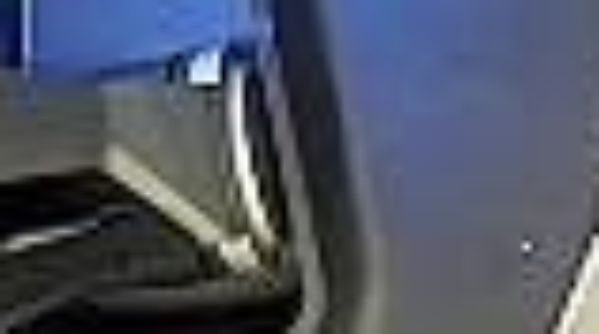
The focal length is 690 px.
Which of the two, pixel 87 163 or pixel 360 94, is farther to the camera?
pixel 360 94

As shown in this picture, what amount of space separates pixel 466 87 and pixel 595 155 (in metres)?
0.069

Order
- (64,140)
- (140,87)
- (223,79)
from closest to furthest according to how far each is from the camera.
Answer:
(64,140) → (140,87) → (223,79)

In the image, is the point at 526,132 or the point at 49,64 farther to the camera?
the point at 49,64

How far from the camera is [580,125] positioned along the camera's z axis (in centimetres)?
37.2

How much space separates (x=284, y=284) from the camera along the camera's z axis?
384 millimetres

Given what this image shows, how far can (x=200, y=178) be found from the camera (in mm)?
321

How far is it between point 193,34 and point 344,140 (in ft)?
0.419

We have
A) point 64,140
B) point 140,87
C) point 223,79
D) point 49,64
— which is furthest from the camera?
point 49,64

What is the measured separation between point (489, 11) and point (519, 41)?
23 millimetres

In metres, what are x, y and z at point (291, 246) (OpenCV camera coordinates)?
(-0.005, 0.042, 0.375)

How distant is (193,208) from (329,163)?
0.338 feet

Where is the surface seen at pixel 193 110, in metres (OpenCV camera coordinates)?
(-0.051, -0.027, 0.323)

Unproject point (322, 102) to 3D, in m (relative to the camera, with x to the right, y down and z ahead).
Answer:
(0.012, -0.037, 0.392)

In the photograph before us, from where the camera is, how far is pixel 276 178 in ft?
1.218

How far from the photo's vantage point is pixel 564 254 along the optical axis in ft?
1.214

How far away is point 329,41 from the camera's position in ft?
1.290

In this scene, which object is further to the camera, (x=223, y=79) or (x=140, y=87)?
(x=223, y=79)

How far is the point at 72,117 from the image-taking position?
0.246 m

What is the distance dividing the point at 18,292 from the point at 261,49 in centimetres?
21.0

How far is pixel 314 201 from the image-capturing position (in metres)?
0.389

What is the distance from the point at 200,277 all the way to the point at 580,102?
0.217m

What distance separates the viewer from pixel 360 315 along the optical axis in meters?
0.385
